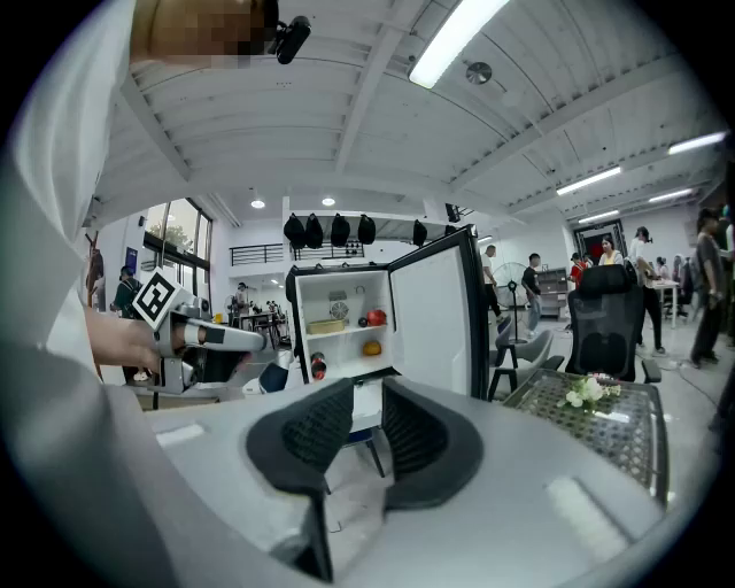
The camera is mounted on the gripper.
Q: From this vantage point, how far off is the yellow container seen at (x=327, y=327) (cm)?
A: Depth: 72.4 cm.
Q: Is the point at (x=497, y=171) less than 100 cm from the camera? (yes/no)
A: No
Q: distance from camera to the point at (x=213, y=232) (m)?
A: Around 4.304 m.
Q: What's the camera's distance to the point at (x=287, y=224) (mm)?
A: 1180 mm or so.
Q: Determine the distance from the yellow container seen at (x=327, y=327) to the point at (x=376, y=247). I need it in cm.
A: About 162.6 cm, straight-line.
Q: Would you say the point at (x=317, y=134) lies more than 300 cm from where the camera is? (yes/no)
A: No
